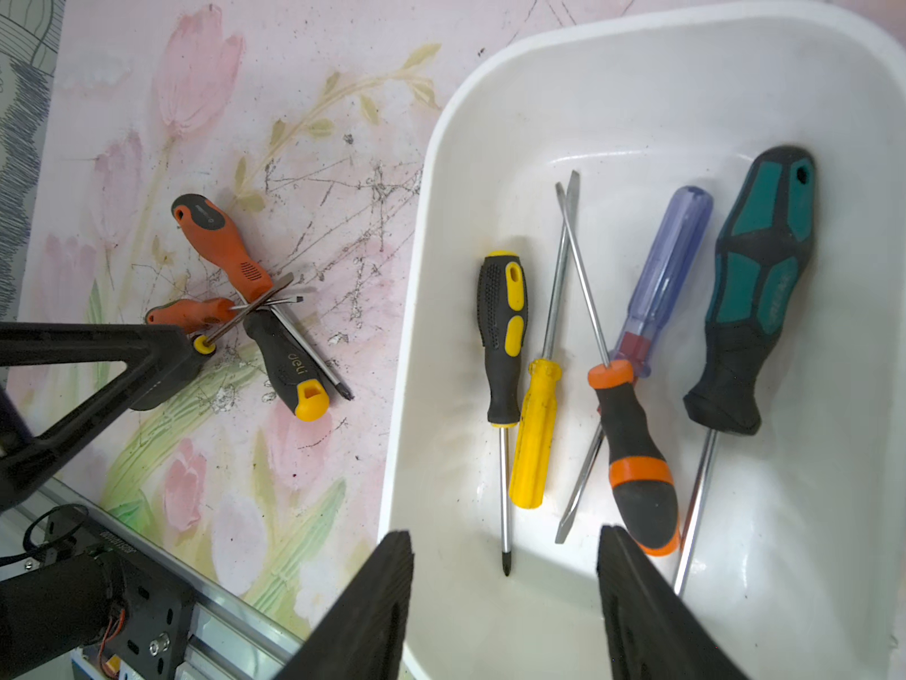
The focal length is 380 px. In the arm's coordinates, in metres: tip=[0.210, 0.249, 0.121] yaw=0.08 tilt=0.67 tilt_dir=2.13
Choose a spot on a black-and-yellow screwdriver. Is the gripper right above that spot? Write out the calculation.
Black-and-yellow screwdriver: pixel (501, 335)
Spot straight below the gripper: (576, 463)
Gap right in the image ≈ -0.032 m
Gap up in the image ≈ 0.060 m
Image right, in the arm's axes = (cos(yaw), sin(yaw)) = (cos(0.08), sin(0.08)) = (0.997, 0.080)
Image up, in the arm's axes = (-sin(yaw), cos(yaw)) = (-0.080, 0.997)
Move = gap right × image right + gap up × image up = -0.032 × (0.997, 0.080) + 0.060 × (-0.080, 0.997) = (-0.037, 0.057) m
Goal = tip + move = (0.210, 0.249) + (-0.037, 0.057) = (0.173, 0.306) m
Distance to move = √((-0.037)² + 0.057²) = 0.068 m
Lined up (within 0.02 m)? 0.068 ≥ 0.02, so no
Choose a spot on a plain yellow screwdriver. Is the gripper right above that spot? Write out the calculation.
Plain yellow screwdriver: pixel (536, 437)
Spot straight below the gripper: (576, 463)
Gap right in the image ≈ -0.017 m
Gap up in the image ≈ 0.013 m
Image right, in the arm's axes = (cos(yaw), sin(yaw)) = (cos(0.08), sin(0.08)) = (0.997, 0.080)
Image up, in the arm's axes = (-sin(yaw), cos(yaw)) = (-0.080, 0.997)
Move = gap right × image right + gap up × image up = -0.017 × (0.997, 0.080) + 0.013 × (-0.080, 0.997) = (-0.018, 0.012) m
Goal = tip + move = (0.210, 0.249) + (-0.018, 0.012) = (0.192, 0.261) m
Distance to move = √((-0.018)² + 0.012²) = 0.022 m
Lined up (within 0.02 m)? 0.022 ≥ 0.02, so no
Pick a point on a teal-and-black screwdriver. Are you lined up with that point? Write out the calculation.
Teal-and-black screwdriver: pixel (751, 283)
Spot straight below the gripper: (576, 463)
Gap right in the image ≈ 0.074 m
Gap up in the image ≈ 0.074 m
Image right, in the arm's axes = (cos(yaw), sin(yaw)) = (cos(0.08), sin(0.08)) = (0.997, 0.080)
Image up, in the arm's axes = (-sin(yaw), cos(yaw)) = (-0.080, 0.997)
Move = gap right × image right + gap up × image up = 0.074 × (0.997, 0.080) + 0.074 × (-0.080, 0.997) = (0.068, 0.080) m
Goal = tip + move = (0.210, 0.249) + (0.068, 0.080) = (0.278, 0.329) m
Distance to move = √(0.068² + 0.080²) = 0.105 m
Lined up (within 0.02 m)? 0.105 ≥ 0.02, so no
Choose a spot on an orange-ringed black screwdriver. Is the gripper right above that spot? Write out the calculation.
Orange-ringed black screwdriver: pixel (635, 453)
Spot straight below the gripper: (576, 463)
Gap right in the image ≈ 0.029 m
Gap up in the image ≈ 0.011 m
Image right, in the arm's axes = (cos(yaw), sin(yaw)) = (cos(0.08), sin(0.08)) = (0.997, 0.080)
Image up, in the arm's axes = (-sin(yaw), cos(yaw)) = (-0.080, 0.997)
Move = gap right × image right + gap up × image up = 0.029 × (0.997, 0.080) + 0.011 × (-0.080, 0.997) = (0.028, 0.013) m
Goal = tip + move = (0.210, 0.249) + (0.028, 0.013) = (0.238, 0.262) m
Distance to move = √(0.028² + 0.013²) = 0.031 m
Lined up (within 0.02 m)? 0.031 ≥ 0.02, so no
